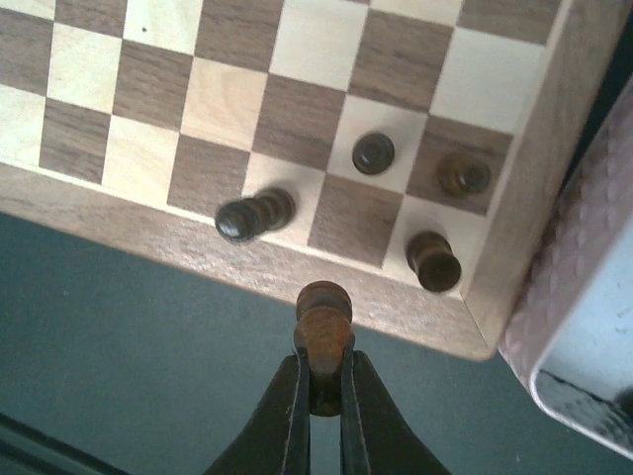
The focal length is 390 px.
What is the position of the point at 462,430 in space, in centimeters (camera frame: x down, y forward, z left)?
(9.1, 18.2, -7.1)

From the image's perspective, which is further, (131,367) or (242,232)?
(131,367)

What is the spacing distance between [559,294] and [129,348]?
19.8 cm

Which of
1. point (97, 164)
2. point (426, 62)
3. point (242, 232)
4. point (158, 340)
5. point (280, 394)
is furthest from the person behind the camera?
point (158, 340)

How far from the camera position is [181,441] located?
0.208 metres

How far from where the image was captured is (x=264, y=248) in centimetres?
15.7

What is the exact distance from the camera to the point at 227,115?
0.491 ft

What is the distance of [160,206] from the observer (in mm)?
161

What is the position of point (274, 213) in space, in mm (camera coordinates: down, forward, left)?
(-9, 134, 13)

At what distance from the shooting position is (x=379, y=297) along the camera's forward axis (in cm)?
15.3

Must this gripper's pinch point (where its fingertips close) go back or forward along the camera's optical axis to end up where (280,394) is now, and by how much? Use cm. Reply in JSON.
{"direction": "back", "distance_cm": 2.6}

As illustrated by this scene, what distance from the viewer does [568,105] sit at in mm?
130

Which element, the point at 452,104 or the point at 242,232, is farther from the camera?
the point at 452,104

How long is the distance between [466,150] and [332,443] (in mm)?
153

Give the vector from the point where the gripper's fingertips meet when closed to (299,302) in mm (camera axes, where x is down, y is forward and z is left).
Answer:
(-15, 18, 7)

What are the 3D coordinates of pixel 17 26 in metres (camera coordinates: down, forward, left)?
(-0.087, 0.157, 0.121)

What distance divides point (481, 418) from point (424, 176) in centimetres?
11.9

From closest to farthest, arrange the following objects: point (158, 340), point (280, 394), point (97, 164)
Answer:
point (280, 394) → point (97, 164) → point (158, 340)

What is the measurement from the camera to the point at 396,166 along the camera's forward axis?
0.143 m

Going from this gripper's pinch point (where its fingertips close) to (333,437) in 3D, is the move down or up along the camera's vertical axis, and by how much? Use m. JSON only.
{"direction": "down", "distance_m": 0.067}

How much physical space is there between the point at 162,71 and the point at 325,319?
0.388 feet

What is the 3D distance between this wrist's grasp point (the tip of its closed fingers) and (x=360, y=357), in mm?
14

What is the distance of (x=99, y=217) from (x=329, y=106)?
109mm

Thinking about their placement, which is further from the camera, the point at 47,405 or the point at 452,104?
the point at 47,405

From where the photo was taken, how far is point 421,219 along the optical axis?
0.145 metres

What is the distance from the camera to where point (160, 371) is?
202 millimetres

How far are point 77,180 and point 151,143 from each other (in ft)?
0.128
